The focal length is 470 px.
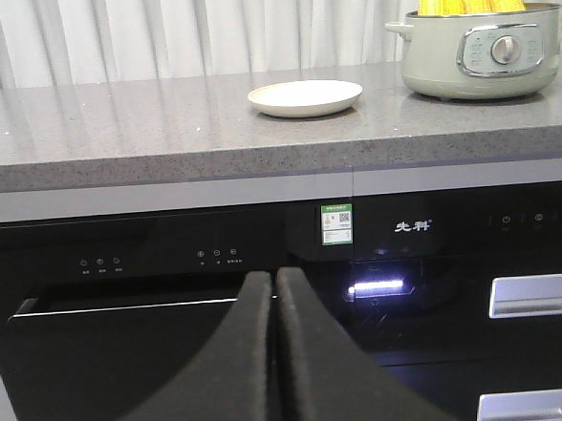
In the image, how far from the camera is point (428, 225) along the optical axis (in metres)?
0.70

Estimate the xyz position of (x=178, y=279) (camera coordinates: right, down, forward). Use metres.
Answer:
(-0.157, 0.105, 0.725)

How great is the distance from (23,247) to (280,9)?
31.70 inches

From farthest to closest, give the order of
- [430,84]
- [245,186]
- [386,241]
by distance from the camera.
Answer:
[430,84] > [386,241] > [245,186]

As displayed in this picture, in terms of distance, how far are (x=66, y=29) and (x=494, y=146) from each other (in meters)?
1.04

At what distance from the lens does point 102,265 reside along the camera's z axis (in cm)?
70.8

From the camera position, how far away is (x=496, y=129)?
2.061ft

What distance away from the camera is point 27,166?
2.081 ft

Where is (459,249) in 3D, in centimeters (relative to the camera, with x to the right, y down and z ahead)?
(26.6, 5.8, 71.8)

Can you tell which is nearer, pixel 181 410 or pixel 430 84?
pixel 181 410

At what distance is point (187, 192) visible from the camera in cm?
66.4

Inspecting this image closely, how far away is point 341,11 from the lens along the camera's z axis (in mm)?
1162

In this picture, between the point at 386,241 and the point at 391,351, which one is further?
the point at 391,351

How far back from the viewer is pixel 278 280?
0.11 meters

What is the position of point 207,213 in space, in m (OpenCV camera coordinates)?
(-0.106, 0.004, 0.680)

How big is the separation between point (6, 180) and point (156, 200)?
202mm

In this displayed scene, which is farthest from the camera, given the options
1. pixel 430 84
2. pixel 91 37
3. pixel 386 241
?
pixel 91 37

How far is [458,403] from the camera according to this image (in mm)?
851

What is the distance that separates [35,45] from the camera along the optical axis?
1177mm

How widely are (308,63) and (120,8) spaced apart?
486 millimetres

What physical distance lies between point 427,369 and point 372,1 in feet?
2.73

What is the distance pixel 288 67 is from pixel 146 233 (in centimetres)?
69.0

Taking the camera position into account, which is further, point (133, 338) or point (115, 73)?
point (115, 73)
